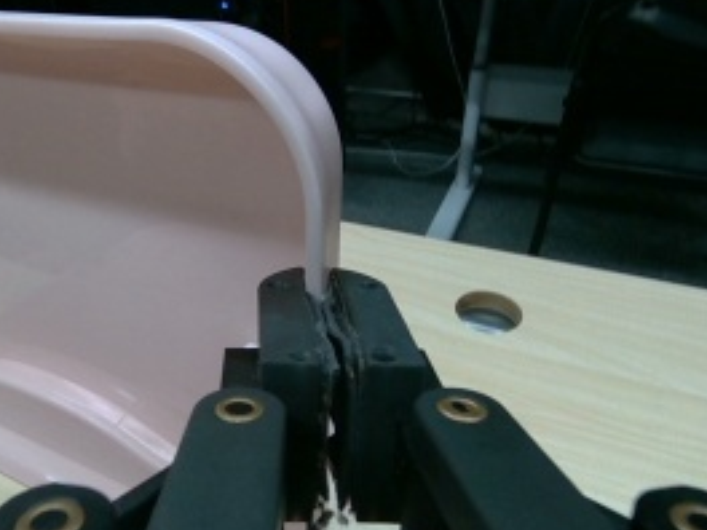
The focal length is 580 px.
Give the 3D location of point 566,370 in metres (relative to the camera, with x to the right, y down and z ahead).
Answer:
(0.145, 0.074, 0.428)

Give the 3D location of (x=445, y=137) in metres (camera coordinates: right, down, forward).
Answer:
(0.319, -0.453, 2.160)

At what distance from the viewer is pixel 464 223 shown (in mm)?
1734

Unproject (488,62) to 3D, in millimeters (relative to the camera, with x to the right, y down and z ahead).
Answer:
(347, -531, 1611)

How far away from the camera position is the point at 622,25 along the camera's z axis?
3.684ft

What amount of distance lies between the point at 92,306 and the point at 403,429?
13.0 centimetres

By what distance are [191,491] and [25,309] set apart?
0.16m

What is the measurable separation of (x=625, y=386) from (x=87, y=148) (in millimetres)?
388

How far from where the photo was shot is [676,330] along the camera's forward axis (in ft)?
1.53

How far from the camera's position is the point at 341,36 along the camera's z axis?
1902 millimetres

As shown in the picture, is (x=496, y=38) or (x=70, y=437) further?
(x=496, y=38)

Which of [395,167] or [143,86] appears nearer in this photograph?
[143,86]

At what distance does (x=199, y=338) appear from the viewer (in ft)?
0.53

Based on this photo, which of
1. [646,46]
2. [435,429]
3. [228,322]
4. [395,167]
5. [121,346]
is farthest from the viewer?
[395,167]

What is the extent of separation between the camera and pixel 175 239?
145 mm

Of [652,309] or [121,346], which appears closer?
[121,346]

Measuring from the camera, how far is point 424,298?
0.49 metres

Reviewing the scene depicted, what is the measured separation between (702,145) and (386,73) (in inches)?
50.33

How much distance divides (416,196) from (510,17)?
545mm

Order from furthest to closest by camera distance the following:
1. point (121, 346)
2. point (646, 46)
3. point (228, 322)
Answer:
point (646, 46) → point (121, 346) → point (228, 322)

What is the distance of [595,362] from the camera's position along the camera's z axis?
0.43 m

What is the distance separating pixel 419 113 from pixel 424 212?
1.999ft

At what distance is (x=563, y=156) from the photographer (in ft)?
3.99
